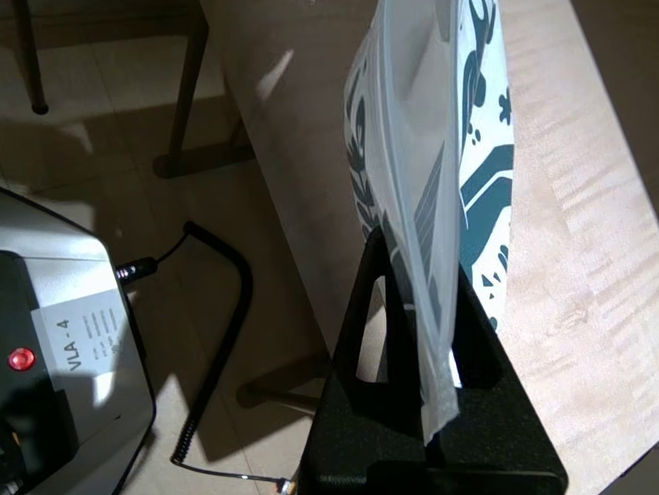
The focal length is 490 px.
From the camera's point of view, is pixel [127, 189] more than 680 millimetres away? Answer in JSON.
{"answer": true}
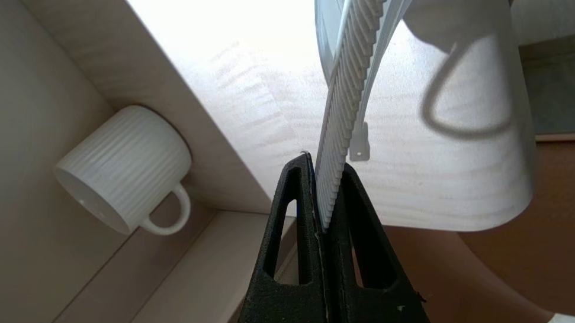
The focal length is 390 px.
From the camera's point of view, is pixel [68, 203] more than 900 millimetres away? Answer in JSON.
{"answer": false}
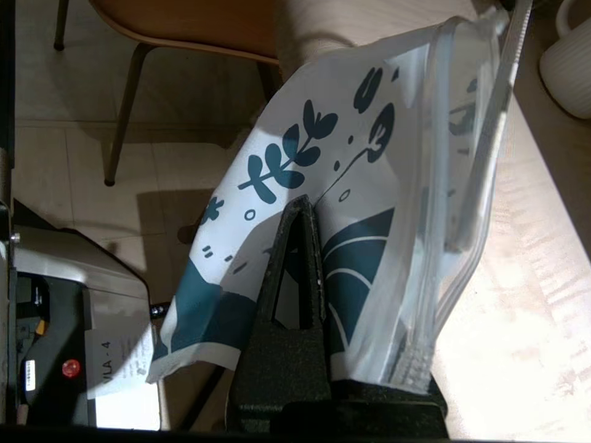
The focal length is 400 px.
From the camera's point of view, is pixel [561, 266] more than 140 millimetres away? Answer in JSON.
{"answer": true}
